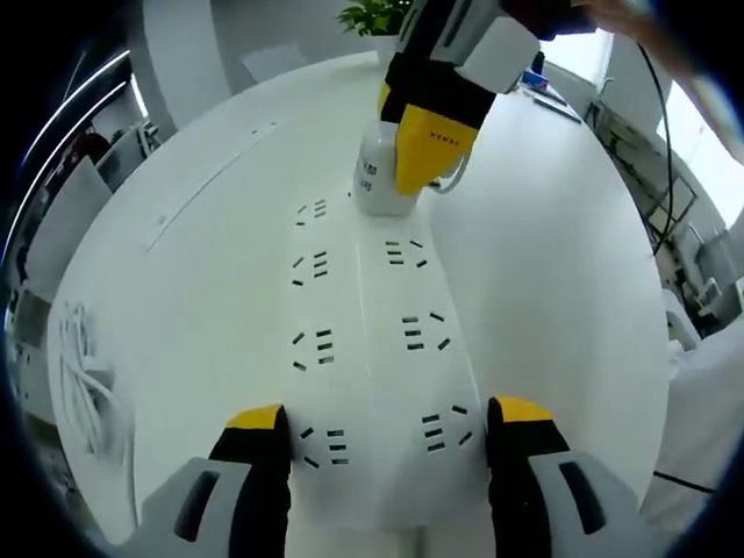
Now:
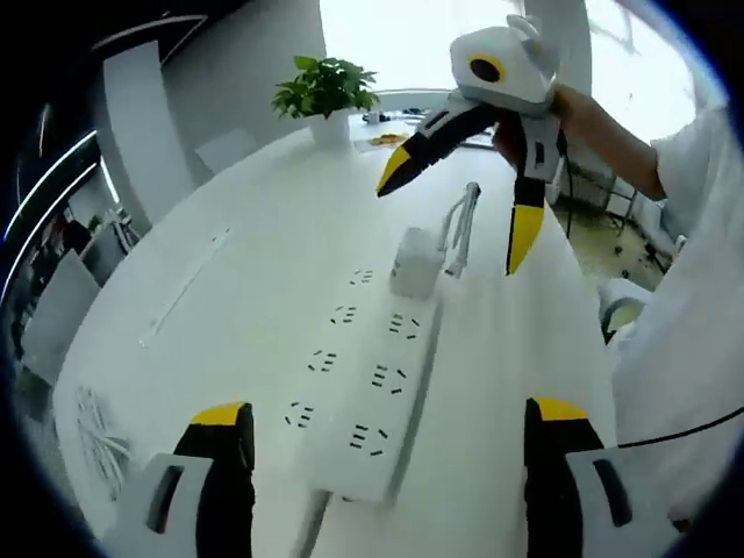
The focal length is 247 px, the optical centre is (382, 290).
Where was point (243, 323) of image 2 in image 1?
[285, 225]
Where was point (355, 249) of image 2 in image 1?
hidden
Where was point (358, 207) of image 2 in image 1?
hidden
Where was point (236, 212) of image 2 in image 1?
[284, 110]
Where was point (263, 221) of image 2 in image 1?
[320, 119]
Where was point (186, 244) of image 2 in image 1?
[218, 140]
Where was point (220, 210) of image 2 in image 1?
[263, 110]
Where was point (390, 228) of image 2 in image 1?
[482, 155]
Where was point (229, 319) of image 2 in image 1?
[264, 218]
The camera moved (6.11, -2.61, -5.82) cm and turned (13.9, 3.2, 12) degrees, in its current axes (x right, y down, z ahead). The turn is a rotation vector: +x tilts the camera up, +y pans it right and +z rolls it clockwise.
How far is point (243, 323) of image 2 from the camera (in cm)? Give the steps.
Match in image 1: (285, 225)
Lens distortion: too large to triangulate
Depth by eye ~ 24.0 cm
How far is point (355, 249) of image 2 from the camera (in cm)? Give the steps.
Match in image 1: hidden, so can't triangulate
Depth by eye ~ 30.2 cm
